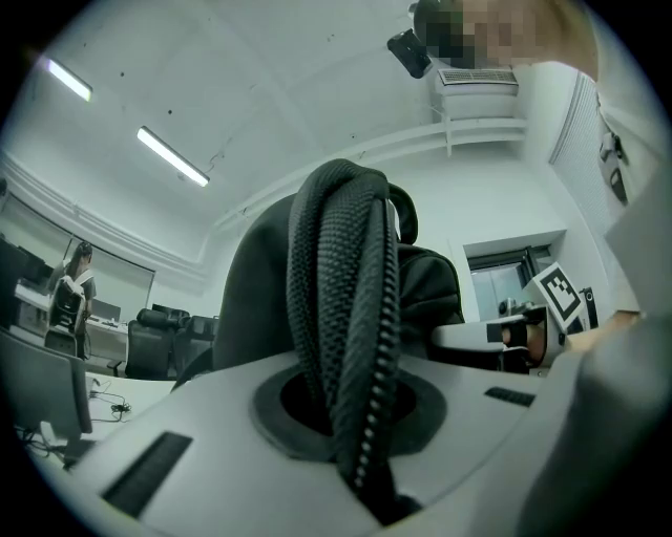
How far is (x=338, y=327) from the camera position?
0.062 meters

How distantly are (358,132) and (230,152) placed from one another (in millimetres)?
1778

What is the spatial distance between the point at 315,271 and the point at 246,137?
2.553 m

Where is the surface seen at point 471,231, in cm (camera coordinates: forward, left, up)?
(108.2, -112.3, 30.1)

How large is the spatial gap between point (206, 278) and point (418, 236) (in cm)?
347.5

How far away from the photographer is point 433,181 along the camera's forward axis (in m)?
1.372

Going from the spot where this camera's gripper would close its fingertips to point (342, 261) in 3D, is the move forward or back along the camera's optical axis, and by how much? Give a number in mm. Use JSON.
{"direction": "back", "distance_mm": 45}

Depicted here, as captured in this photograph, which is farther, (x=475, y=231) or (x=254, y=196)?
(x=254, y=196)

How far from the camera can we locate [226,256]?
2.479 metres

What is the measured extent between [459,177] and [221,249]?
3832 mm

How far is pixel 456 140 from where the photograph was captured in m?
1.064

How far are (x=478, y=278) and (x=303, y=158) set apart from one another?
248.1 centimetres

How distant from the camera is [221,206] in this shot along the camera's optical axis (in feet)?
7.938

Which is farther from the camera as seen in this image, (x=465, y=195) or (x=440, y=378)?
(x=465, y=195)

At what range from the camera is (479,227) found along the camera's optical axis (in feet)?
3.481

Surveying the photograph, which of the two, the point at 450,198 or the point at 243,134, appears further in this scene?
the point at 243,134

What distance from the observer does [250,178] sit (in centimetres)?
214.2

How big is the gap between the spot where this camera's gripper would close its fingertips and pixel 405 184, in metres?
1.811

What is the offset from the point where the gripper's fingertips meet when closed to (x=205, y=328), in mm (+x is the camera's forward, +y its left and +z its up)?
(851, 1029, -424)

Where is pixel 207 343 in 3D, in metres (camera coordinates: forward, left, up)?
(0.925, 0.988, -0.580)

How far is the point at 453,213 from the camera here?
119.7cm

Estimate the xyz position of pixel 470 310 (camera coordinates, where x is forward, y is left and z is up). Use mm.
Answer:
(901, -932, -310)

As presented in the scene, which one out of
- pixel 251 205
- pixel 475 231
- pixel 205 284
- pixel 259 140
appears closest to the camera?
pixel 475 231

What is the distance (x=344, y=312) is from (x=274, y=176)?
273.2cm

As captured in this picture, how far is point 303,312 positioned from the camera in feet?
0.212

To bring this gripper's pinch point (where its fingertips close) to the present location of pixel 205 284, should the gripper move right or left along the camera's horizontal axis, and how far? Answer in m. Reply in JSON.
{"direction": "left", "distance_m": 2.531}

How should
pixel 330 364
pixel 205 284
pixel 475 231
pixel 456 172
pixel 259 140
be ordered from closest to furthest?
pixel 330 364, pixel 475 231, pixel 456 172, pixel 259 140, pixel 205 284
